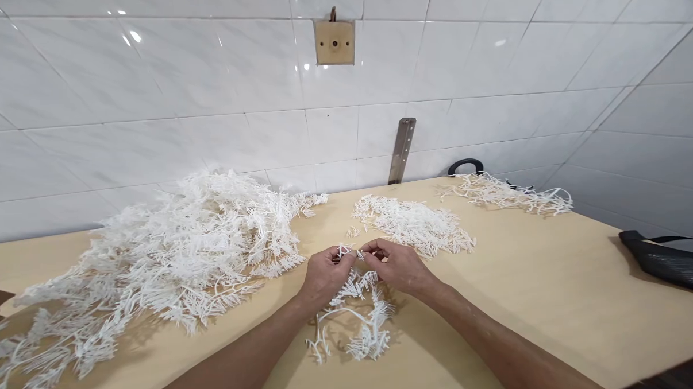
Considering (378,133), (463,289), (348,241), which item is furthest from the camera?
(378,133)

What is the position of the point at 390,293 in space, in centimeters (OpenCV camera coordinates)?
(7.8, 23.8, 34.2)

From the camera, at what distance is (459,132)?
2.264 ft

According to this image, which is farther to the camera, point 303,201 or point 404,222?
point 303,201

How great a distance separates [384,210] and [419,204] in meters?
0.114

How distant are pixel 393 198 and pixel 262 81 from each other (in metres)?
0.549

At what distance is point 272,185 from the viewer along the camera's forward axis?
1.886 feet

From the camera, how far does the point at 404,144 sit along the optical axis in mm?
632

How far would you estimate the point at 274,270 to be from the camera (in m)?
0.353

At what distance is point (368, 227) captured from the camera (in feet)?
1.604

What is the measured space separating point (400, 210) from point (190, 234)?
511 millimetres

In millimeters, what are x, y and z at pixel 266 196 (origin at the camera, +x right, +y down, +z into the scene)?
(-194, 7, 421)

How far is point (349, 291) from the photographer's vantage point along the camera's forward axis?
0.301 m

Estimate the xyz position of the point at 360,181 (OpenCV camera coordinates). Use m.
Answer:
(0.050, -0.063, 0.683)

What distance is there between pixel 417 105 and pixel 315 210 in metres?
0.507

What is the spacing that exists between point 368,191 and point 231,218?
453 mm

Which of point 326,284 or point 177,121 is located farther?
point 177,121

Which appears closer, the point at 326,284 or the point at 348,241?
the point at 326,284

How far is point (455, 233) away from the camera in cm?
47.8

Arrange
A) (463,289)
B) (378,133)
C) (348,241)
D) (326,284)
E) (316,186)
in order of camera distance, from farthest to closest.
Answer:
(316,186) → (378,133) → (348,241) → (463,289) → (326,284)

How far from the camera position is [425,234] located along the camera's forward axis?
463 mm

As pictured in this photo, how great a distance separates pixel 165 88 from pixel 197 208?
13.41 inches

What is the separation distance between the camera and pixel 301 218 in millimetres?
523
